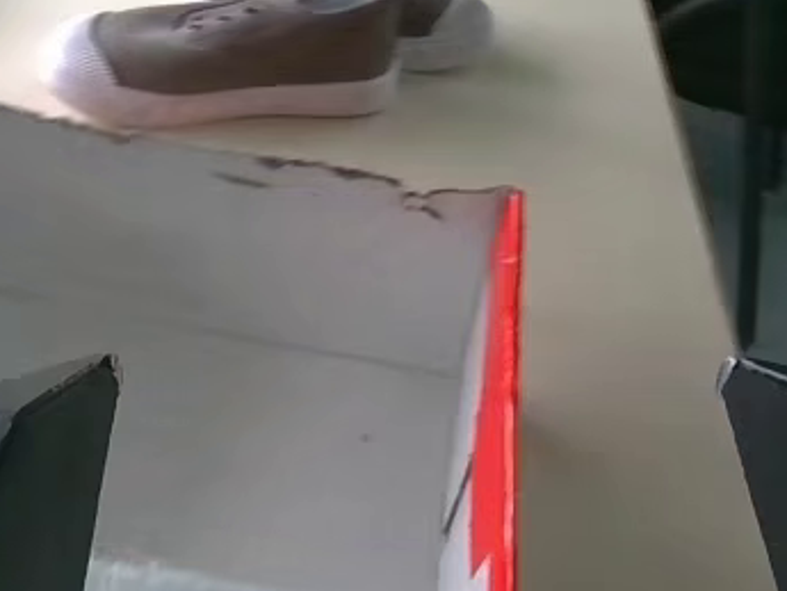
Teleop here, how wide is the shoe at pixel (311, 51) so I can set the jaws? roughly 5.0 cm
depth from camera for the shoe at pixel (311, 51) 39.5 cm, roughly.
How far does the shoe at pixel (311, 51) extend at its longest? Best guess, 15.8 cm.
